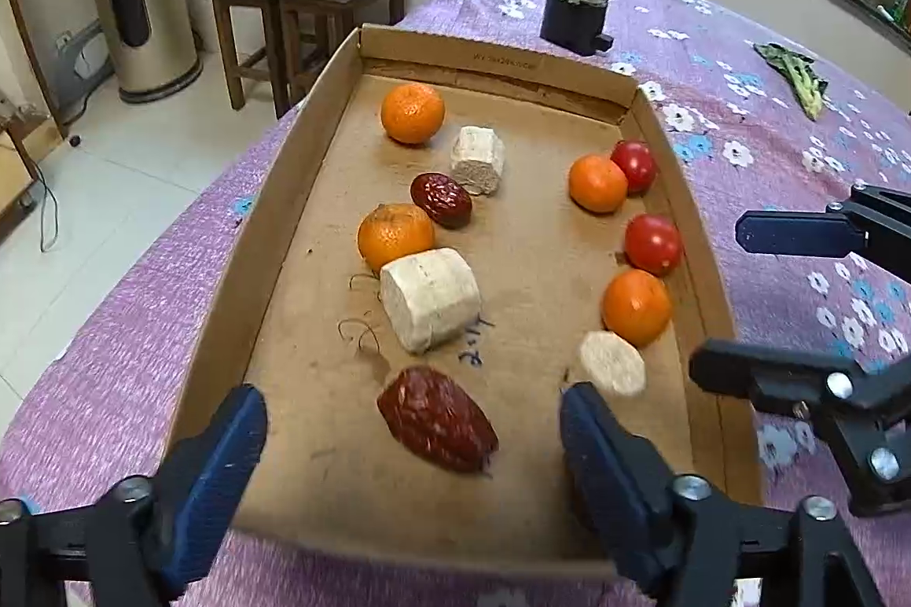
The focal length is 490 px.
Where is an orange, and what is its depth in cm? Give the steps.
Position in the image: (412, 113)
Edges: (380, 114), (444, 114)
Size in pixels = 444 - 380 = 64 px
Physical size ~ 3.6 cm
Depth = focal length * physical size / size in pixels = 490 * 3.6 / 64 = 27.6 cm
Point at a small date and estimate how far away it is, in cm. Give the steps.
Position in the image: (434, 418)
Edges: (412, 452), (467, 393)
Size in pixels = sqrt((467 - 412)**2 + (452 - 393)**2) = 81 px
Physical size ~ 2.7 cm
Depth = focal length * physical size / size in pixels = 490 * 2.7 / 81 = 16.3 cm
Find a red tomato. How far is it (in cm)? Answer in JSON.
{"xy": [652, 240], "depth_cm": 22.1}
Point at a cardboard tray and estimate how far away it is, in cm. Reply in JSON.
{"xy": [333, 482], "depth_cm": 15.9}
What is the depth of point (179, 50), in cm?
165.2
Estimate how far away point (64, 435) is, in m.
0.159
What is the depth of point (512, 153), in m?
0.283
